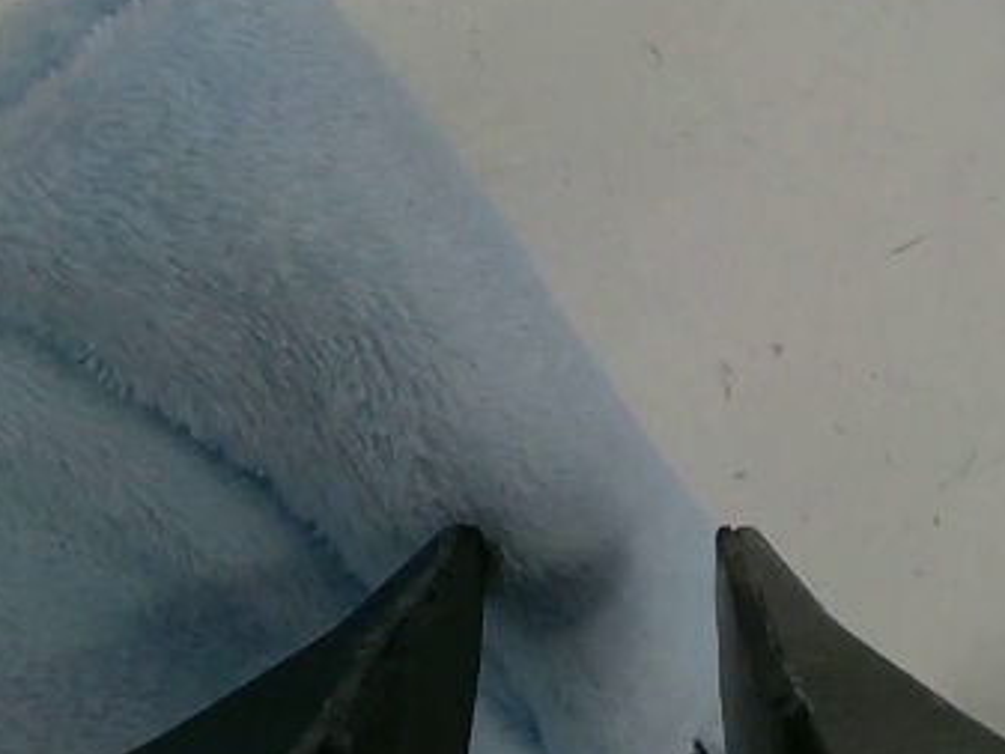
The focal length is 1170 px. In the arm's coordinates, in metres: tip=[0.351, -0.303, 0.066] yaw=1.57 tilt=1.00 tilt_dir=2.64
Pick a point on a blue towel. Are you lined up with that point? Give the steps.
Blue towel: pixel (153, 338)
Going straight down, the gripper lands at: (536, 524)
Offset right in the image ~ -0.048 m
Offset up in the image ~ 0.026 m
Image right, in the arm's axes = (cos(yaw), sin(yaw)) = (cos(1.57), sin(1.57)) = (0.001, 1.000)
Image up, in the arm's axes = (-sin(yaw), cos(yaw)) = (-1.000, 0.001)
Move = offset right * image right + offset up * image up = -0.048 * (0.001, 1.000) + 0.026 * (-1.000, 0.001) = (-0.026, -0.048) m
Goal = tip + move = (0.351, -0.303) + (-0.026, -0.048) = (0.325, -0.351) m
Distance to move = sqrt((-0.026)**2 + (-0.048)**2) = 0.055 m
Lined up (within 0.02 m)? 0.055 >= 0.02, so no
